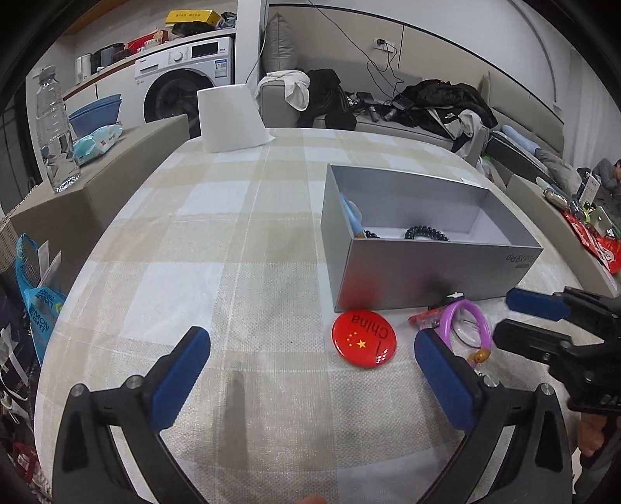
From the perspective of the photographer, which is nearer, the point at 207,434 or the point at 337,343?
the point at 207,434

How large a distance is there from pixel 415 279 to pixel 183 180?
1.022 feet

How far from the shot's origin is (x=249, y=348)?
0.136 meters

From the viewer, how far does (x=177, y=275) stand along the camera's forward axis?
170 millimetres

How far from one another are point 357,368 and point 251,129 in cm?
40.3

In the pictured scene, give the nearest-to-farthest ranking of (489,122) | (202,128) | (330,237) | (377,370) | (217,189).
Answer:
(377,370) → (330,237) → (217,189) → (202,128) → (489,122)

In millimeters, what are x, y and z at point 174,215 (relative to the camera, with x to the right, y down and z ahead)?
(-149, -53, 227)

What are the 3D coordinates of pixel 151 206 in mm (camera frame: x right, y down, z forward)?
(-193, -70, 239)

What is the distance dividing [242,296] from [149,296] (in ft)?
0.253

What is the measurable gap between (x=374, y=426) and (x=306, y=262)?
0.130 meters

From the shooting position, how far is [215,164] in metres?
0.325

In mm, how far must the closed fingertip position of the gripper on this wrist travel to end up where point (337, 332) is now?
21

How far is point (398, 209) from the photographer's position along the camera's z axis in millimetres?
213

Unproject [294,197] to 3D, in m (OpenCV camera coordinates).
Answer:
(-0.018, -0.075, 0.261)

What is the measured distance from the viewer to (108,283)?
0.155 meters

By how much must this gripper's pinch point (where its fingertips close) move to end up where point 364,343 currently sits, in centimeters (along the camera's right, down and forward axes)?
(3.2, 1.3, 0.6)

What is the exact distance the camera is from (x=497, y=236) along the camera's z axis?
0.621 ft

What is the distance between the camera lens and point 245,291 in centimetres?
16.6

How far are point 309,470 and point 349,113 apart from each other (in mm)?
1313

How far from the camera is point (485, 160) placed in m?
1.355

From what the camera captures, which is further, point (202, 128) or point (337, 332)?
point (202, 128)

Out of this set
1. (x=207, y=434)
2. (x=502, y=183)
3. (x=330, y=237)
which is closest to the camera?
(x=207, y=434)

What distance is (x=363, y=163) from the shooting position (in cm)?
35.5

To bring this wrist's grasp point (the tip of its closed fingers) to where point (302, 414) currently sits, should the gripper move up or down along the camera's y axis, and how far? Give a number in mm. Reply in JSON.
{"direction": "down", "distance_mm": 46}

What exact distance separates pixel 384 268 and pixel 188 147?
0.454 metres

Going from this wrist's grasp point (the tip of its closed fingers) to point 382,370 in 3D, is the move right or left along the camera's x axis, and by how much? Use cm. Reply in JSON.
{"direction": "right", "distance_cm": 4.4}

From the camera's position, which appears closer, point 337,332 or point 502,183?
point 337,332
